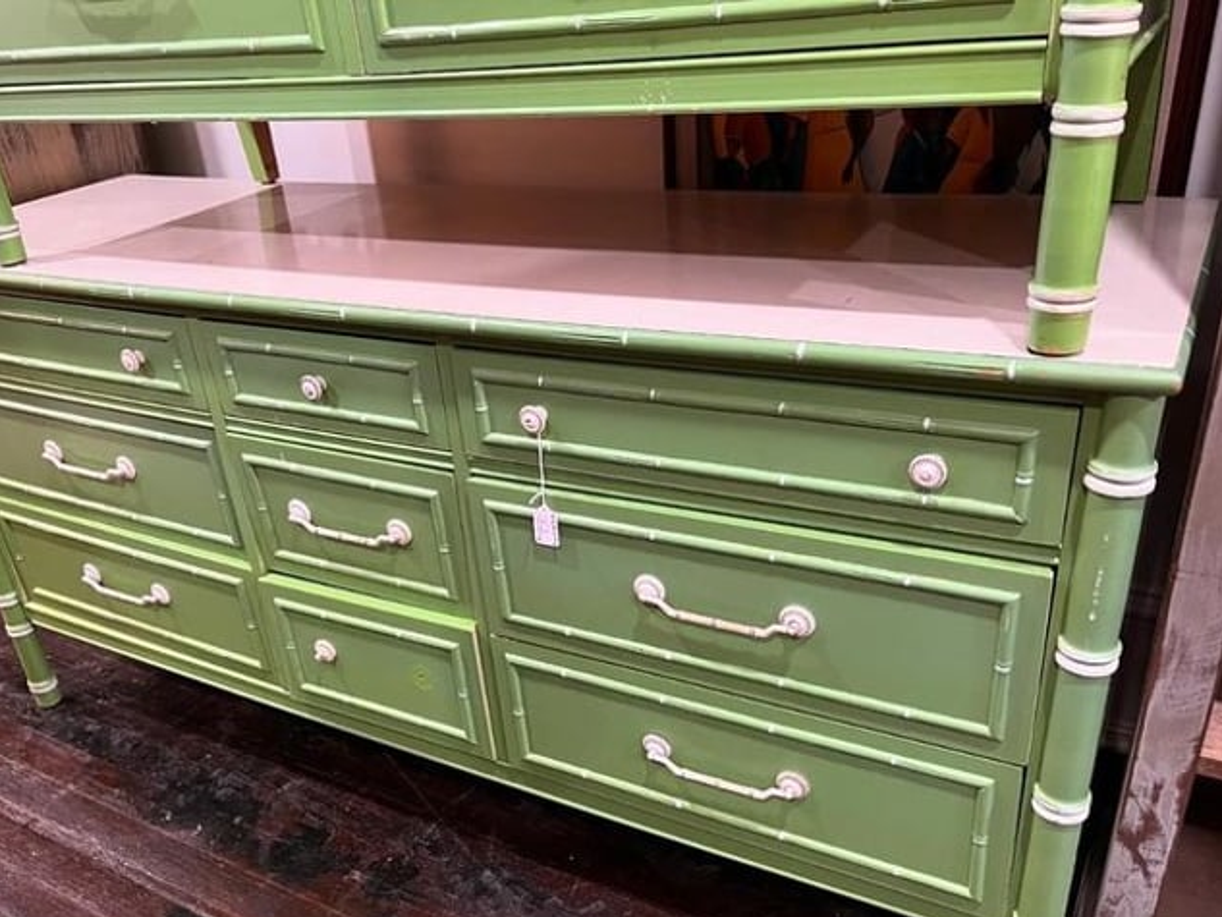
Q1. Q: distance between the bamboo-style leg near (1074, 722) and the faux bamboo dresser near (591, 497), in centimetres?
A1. 55.4 centimetres.

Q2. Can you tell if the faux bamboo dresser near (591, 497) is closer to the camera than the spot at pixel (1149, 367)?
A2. No.

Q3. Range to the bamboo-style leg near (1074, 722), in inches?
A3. 65.2 inches.

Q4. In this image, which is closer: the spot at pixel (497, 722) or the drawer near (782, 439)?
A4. The drawer near (782, 439).

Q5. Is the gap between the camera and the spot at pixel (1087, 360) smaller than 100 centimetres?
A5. No.

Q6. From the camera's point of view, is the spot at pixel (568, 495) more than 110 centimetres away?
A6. Yes.

